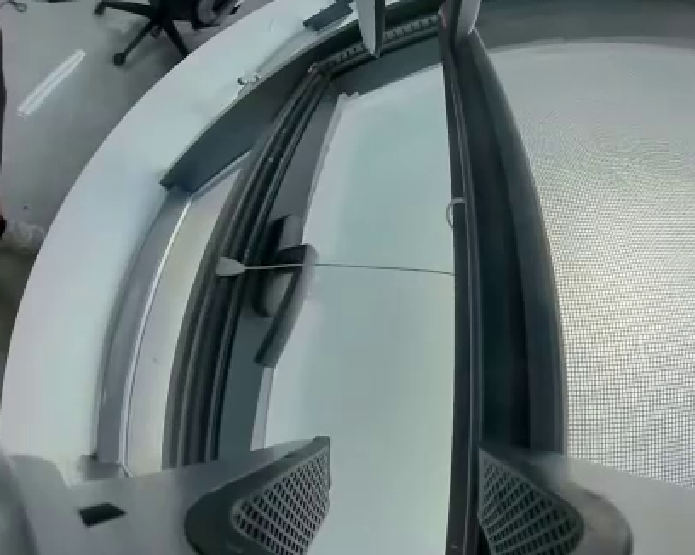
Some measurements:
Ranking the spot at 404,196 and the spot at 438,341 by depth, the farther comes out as the spot at 404,196.
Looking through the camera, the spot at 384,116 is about 0.36 meters away.
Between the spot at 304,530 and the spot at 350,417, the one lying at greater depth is the spot at 350,417.
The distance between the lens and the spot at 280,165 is 0.33 meters.
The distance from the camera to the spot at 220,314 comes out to 0.25 meters.
